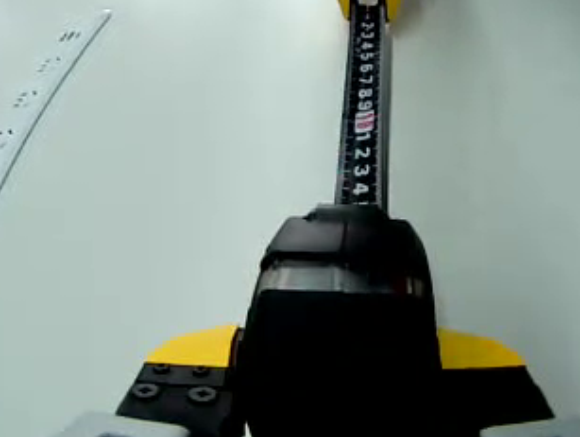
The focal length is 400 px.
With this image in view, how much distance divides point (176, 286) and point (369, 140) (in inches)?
4.68

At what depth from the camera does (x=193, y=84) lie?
249 millimetres

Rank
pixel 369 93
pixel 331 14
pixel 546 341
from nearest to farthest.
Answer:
pixel 546 341, pixel 369 93, pixel 331 14

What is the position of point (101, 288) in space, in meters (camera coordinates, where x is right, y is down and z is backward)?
(-0.095, 0.038, -0.182)

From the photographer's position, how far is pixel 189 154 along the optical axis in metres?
0.218

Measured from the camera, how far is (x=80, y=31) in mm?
317

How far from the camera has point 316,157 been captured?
8.14 inches

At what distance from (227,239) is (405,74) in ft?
0.487

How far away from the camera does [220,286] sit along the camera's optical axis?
0.177 m

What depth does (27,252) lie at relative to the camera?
197mm

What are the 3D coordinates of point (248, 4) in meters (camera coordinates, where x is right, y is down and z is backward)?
(-0.040, -0.175, -0.298)

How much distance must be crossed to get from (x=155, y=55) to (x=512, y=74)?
0.260m

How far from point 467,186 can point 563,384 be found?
11.0 centimetres

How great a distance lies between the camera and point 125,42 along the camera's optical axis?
291 millimetres

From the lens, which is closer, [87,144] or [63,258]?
[63,258]

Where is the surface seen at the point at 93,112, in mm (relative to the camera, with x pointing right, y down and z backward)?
(-140, -67, -250)

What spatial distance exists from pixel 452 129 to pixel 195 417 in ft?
0.631

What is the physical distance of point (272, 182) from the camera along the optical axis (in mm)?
202

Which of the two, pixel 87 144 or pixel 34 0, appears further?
pixel 34 0

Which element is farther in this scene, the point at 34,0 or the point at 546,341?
the point at 34,0

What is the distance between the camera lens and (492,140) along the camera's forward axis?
0.648 ft

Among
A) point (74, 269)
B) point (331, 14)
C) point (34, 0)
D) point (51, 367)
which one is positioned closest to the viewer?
point (51, 367)

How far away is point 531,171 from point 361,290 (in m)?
0.158
